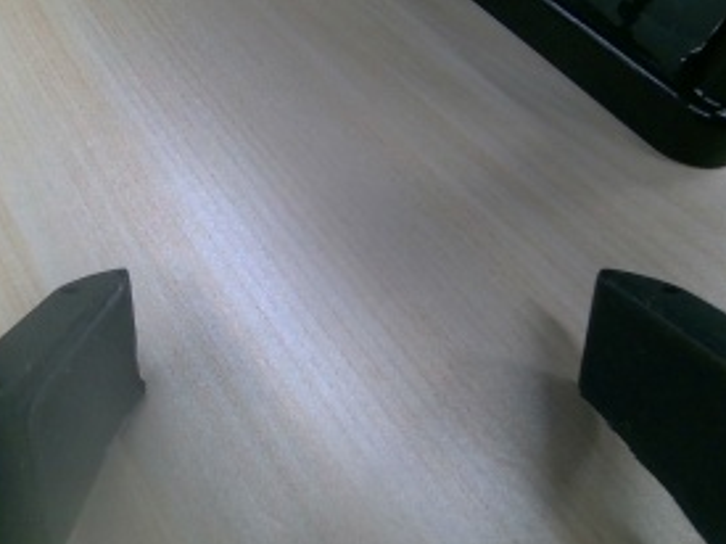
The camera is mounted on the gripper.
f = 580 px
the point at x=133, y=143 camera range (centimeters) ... 12.6
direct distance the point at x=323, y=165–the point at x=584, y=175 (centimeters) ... 5.7
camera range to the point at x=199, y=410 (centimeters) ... 9.9
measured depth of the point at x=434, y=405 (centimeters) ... 10.3
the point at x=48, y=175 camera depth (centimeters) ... 12.0
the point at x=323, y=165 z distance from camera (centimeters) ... 12.7
